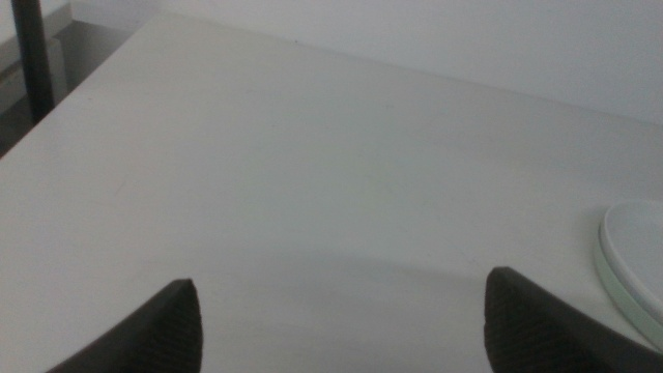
Prompt: need to line up on the dark rod at (28, 22), how much each way
[meters] Number only. Count right and up as positive.
Response: (-0.232, 0.055)

Prompt: would 0.2m of forward travel leave the gripper short of the dark rod at (28, 22)
Response: yes

